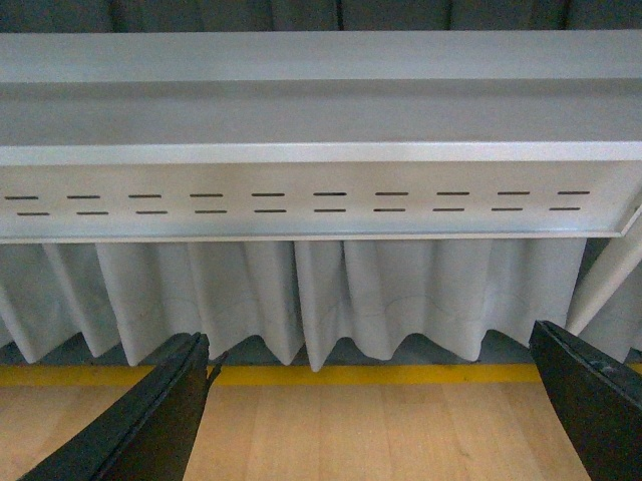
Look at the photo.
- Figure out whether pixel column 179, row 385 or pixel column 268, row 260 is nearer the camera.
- pixel column 179, row 385
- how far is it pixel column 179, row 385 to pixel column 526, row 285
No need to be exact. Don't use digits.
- seventy-six centimetres
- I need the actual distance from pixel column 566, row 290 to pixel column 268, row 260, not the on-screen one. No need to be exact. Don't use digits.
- fifty-two centimetres
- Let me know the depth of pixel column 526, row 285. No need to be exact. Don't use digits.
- seventy-three centimetres
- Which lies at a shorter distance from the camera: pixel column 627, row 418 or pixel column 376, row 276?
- pixel column 627, row 418
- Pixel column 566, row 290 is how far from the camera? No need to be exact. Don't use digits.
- sixty-nine centimetres
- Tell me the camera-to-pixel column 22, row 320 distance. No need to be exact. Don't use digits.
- seventy-four centimetres
